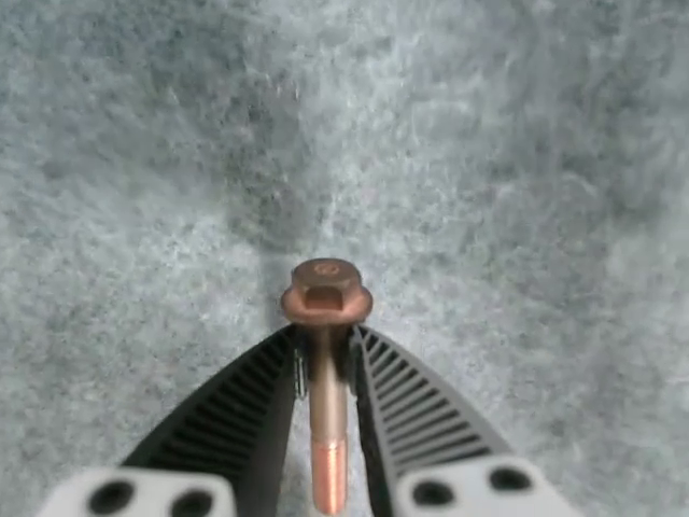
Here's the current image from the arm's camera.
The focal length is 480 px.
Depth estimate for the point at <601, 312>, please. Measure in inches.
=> 6.5 in
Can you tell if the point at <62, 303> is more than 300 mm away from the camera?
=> no
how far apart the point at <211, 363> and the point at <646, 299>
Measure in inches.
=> 5.8 in
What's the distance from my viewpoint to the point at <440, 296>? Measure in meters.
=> 0.162 m
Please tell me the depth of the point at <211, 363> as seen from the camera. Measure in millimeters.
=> 165 mm
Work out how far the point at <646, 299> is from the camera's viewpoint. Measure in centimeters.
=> 16.4 cm
